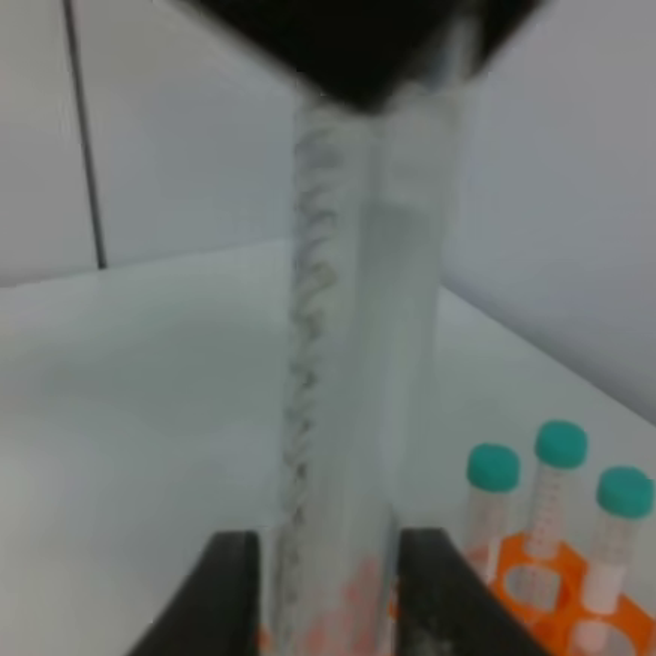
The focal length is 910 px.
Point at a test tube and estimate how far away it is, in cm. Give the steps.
Position in the image: (494, 465)
Opposite edges: (467, 513), (507, 515)
Span in pixels = sqrt((507 - 467)**2 + (515 - 513)**2) = 40 px
Real span ~ 1.6 cm
Depth = focal length * real span / span in pixels = 910 * 1.6 / 40 = 36.4 cm
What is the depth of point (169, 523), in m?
0.514
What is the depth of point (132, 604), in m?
0.095
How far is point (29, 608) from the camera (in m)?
0.455
